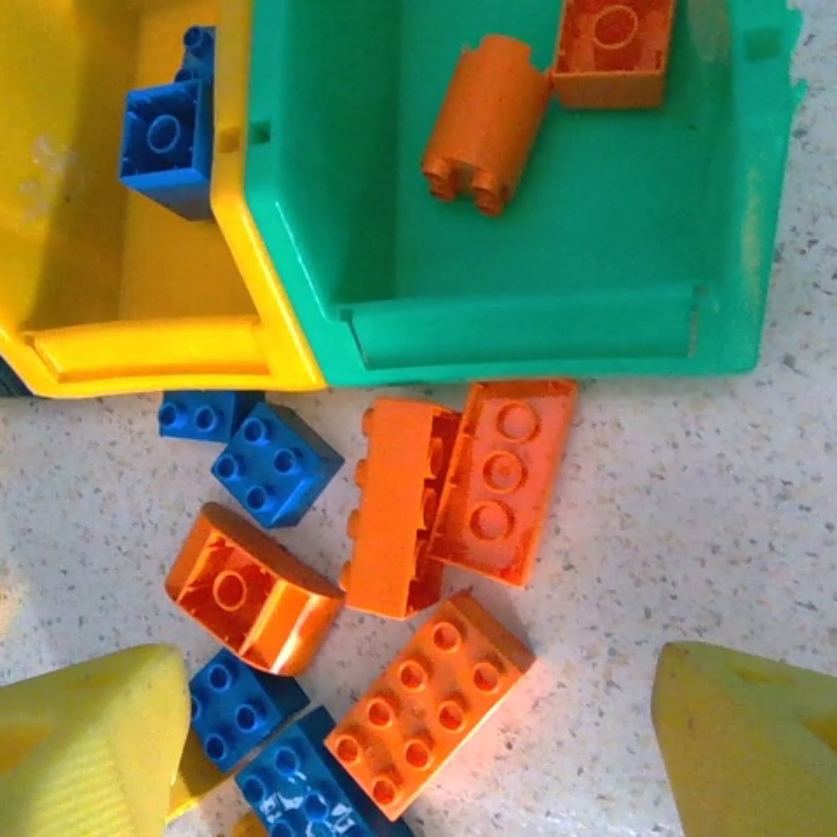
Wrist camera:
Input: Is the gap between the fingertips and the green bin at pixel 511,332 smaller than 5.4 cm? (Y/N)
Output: N
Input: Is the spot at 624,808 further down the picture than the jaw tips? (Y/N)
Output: Y
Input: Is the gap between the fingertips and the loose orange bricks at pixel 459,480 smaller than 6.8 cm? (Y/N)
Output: N
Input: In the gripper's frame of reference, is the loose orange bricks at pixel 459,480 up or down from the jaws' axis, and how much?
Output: 3.9 cm down
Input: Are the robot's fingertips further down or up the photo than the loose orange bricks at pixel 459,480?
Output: down
